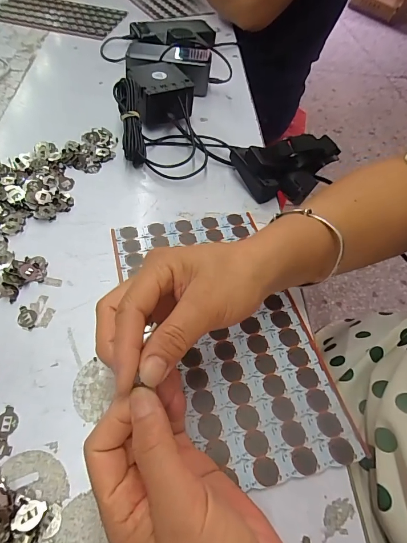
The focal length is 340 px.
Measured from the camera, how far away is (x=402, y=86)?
234.5 centimetres

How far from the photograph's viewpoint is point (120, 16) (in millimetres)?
700

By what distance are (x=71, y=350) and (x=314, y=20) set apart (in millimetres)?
778

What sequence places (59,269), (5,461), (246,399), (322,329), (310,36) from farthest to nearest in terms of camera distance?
(310,36) > (322,329) > (59,269) > (246,399) > (5,461)

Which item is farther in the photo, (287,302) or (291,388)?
(287,302)

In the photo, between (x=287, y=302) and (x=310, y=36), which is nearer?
(x=287, y=302)

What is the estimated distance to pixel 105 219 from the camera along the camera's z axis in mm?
362

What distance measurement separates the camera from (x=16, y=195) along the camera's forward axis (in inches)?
13.75

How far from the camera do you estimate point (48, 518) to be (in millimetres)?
208

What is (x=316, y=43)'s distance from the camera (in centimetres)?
77.4

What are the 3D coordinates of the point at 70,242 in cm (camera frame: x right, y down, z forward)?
(-13.8, -3.0, 33.5)

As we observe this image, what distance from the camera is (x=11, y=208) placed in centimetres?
34.2

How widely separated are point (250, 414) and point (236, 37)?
0.70 meters

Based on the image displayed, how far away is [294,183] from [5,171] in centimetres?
33.3

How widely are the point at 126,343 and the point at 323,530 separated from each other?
0.18 m

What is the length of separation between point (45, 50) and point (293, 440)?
0.70 meters

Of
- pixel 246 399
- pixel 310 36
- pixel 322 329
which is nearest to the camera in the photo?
pixel 246 399

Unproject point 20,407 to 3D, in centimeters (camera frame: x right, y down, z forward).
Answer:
(-13.8, 10.2, 24.2)

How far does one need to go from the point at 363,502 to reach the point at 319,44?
2.884 ft

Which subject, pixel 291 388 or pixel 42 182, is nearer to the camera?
pixel 291 388

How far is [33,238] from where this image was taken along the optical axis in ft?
1.08

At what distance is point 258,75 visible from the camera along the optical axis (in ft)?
2.60

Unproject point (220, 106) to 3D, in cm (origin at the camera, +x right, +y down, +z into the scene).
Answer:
(2.4, -25.9, 52.8)
